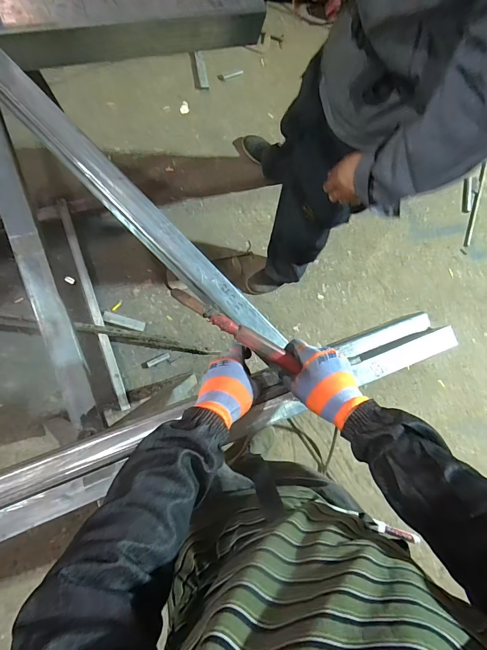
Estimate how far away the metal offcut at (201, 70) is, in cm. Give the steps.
Edge pixels: (198, 51), (204, 90)
Real size ≈ 16.7 cm
Apparent size = √((204 - 198)² + (90 - 51)²) = 39 px
Focal length ≈ 350 px
Depth = focal length × real size / apparent size = 350 × 16.7 / 39 = 149.9 cm
